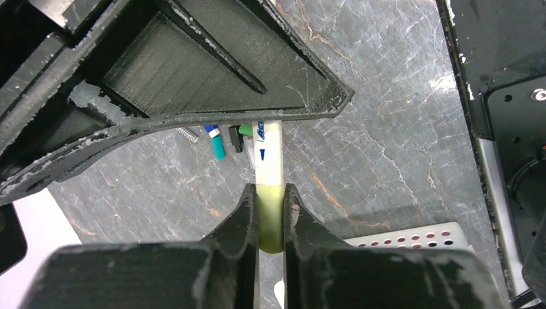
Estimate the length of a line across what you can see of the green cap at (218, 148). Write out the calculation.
Real size ≈ 3.0 cm
Endpoints: (215, 136), (221, 159)
Size in the image = sqrt((221 - 215)^2 + (159 - 136)^2) = 24 px
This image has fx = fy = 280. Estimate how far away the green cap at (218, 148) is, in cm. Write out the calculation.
Depth = focal length * real size / size in the image = 280 * 3.0 / 24 = 35.0 cm
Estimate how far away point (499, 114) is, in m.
0.25
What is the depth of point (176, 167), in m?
0.41
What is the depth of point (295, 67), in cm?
10.7
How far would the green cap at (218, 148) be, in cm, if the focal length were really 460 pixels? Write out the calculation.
Depth = focal length * real size / size in the image = 460 * 3.0 / 24 = 57.5 cm
